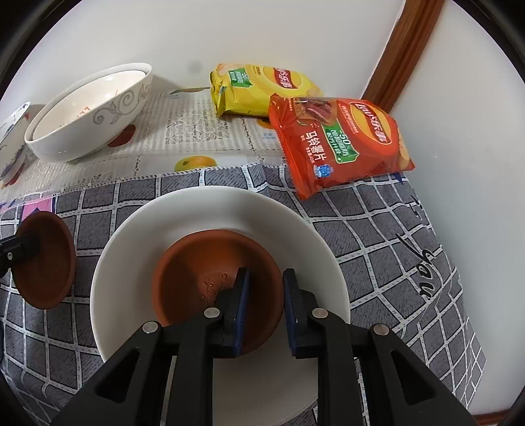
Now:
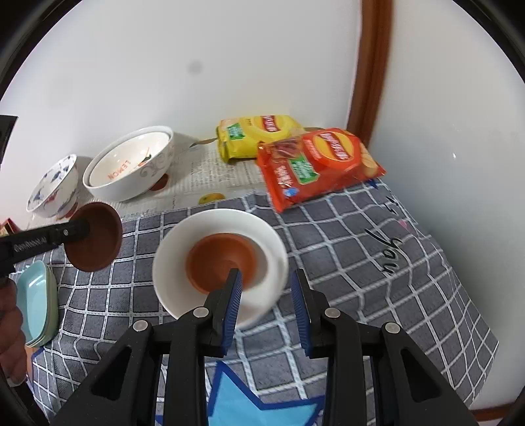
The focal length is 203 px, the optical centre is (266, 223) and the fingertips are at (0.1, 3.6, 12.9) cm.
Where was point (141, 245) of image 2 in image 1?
[84, 233]
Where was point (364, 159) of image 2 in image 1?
[400, 146]
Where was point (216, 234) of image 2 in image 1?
[204, 232]
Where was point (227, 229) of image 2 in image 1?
[224, 221]
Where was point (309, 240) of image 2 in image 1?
[343, 246]
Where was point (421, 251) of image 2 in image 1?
[449, 268]
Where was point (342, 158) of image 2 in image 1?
[381, 139]
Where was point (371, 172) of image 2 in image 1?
[404, 164]
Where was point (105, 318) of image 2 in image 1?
[46, 346]
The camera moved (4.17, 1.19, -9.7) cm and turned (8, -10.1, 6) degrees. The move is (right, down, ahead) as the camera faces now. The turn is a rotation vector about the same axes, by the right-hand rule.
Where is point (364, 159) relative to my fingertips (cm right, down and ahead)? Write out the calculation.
Same point in image 1: (400, 146)
Lens distortion: too large to triangulate
Depth by eye ≈ 28.0 cm
Right of the camera ≈ 15.3 cm
Down from the camera ≈ -10.1 cm
Offset = (right, down, depth) - fingertips = (15.3, -10.1, 28.0) - (0.1, 3.6, 12.9) = (15.2, -13.7, 15.1) cm
Would closing now pinch that exact spot? no
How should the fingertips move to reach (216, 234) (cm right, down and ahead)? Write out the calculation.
Same point in image 1: (204, 232)
Lens distortion: small
Corrected for the turn = (204, 232) rotated by (-8, 10.1, -6) degrees = (243, 264)
Parallax in y = 264 - 234 = 30 px
Pixels from centre = 264 - 223 = 41 px
Depth = (focal length · move down - pixels from centre · move ahead) / parallax = (203 · 1.19 - 41 · (-9.7)) / 30 = (241.57 - (-397.7)) / 30 = 639.27 / 30 = 21.3 cm
Right of the camera ≈ -5.4 cm
Down from the camera ≈ 1.2 cm
Offset = (right, down, depth) - fingertips = (-5.4, 1.2, 21.3) - (0.1, 3.6, 12.9) = (-5.5, -2.4, 8.4) cm
Would closing now pinch that exact spot? no
